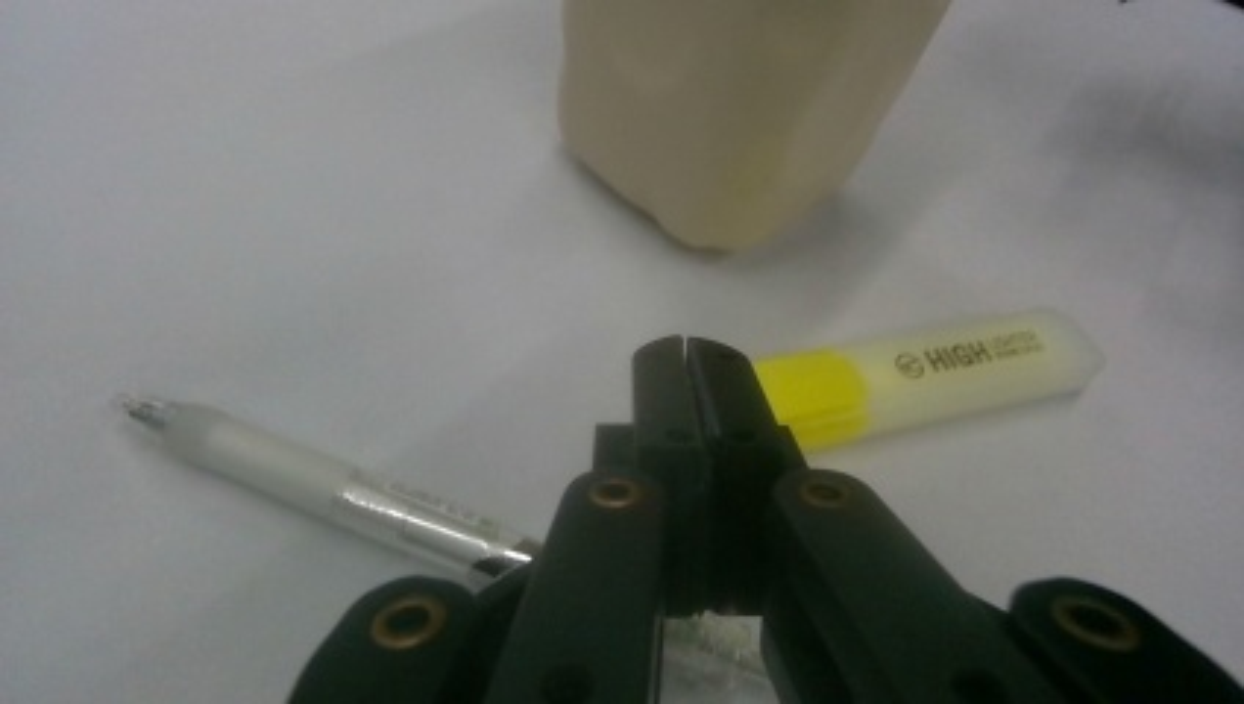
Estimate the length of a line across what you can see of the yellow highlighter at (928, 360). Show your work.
Real span ≈ 2.5 cm
Edge pixels: (922, 328), (939, 418)
Span in the image = sqrt((939 - 922)^2 + (418 - 328)^2) = 92 px
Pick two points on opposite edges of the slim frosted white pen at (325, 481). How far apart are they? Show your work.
Real span ≈ 1.2 cm
Edge pixels: (311, 515), (335, 459)
Span in the image = sqrt((335 - 311)^2 + (515 - 459)^2) = 61 px
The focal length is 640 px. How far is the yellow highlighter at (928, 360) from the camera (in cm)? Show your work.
Depth = focal length * real span / span in the image = 640 * 2.5 / 92 = 17.4 cm
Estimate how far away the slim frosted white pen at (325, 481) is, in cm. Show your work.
Depth = focal length * real span / span in the image = 640 * 1.2 / 61 = 12.6 cm
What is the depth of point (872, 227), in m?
0.213
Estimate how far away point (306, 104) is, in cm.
20.4
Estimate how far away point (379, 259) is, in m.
0.171
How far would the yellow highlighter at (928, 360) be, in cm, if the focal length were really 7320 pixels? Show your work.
Depth = focal length * real span / span in the image = 7320 * 2.5 / 92 = 198.9 cm
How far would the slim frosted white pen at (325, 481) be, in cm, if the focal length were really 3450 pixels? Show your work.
Depth = focal length * real span / span in the image = 3450 * 1.2 / 61 = 67.9 cm
